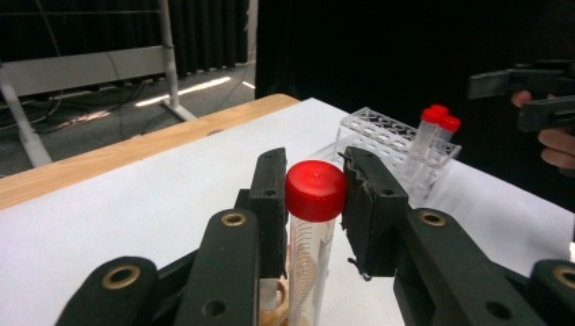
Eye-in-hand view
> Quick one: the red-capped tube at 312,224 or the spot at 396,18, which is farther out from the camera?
the spot at 396,18
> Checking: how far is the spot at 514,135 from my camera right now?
34 inches
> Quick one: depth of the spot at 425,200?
16 inches
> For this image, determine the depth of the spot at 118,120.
67 inches
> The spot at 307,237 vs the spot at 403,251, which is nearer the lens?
the spot at 403,251
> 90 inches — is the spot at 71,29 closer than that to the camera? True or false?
true
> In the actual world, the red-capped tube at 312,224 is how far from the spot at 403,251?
1 inch
